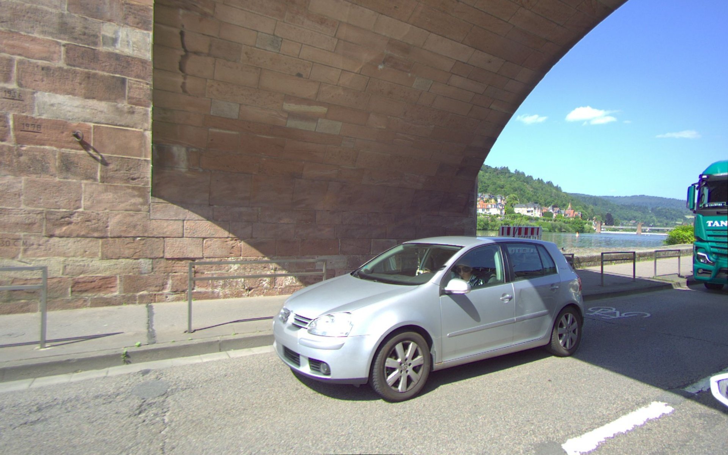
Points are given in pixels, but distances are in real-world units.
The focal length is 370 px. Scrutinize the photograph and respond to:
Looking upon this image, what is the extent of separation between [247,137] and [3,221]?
3.58 metres

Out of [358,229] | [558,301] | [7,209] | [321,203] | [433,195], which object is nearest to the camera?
[558,301]

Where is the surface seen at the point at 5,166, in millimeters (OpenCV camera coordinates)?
(-5114, -868, 5287)

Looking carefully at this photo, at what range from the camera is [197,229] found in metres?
6.61

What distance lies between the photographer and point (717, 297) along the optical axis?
29.9 ft

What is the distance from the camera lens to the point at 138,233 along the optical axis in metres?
6.10

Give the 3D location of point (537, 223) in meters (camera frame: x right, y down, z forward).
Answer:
(5.89, -0.22, 12.87)

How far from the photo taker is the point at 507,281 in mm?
4248

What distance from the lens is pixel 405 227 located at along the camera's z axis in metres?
8.92

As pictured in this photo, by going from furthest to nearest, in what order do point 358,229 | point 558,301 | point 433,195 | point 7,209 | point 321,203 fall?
point 433,195
point 358,229
point 321,203
point 7,209
point 558,301

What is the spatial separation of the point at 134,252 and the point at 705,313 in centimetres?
1047

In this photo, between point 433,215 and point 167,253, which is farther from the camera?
point 433,215

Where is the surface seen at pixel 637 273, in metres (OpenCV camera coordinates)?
(9.07, 1.41, 12.48)

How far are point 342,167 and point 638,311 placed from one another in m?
6.56

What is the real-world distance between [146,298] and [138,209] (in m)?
1.42

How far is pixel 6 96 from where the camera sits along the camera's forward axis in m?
5.29

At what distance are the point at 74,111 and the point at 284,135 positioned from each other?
313 centimetres

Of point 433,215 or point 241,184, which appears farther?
point 433,215

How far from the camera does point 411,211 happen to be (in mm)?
8978

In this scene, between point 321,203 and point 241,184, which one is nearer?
point 241,184

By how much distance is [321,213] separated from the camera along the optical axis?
7824mm

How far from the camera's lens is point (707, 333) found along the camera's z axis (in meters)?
5.83

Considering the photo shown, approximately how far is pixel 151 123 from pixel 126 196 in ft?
4.17
